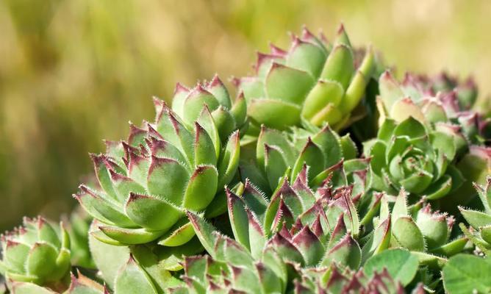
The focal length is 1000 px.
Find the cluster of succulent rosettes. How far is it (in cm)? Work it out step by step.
Pixel: (159, 178)
Opposite edges: (93, 233), (237, 131)
Size in pixels = sqrt((237 - 93)**2 + (233 - 131)**2) = 176 px
Physical size ~ 4.8 cm
Depth = focal length * physical size / size in pixels = 1000 * 4.8 / 176 = 27.3 cm
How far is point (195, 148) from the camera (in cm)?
27.2
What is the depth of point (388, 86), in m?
0.325
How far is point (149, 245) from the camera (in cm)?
28.4
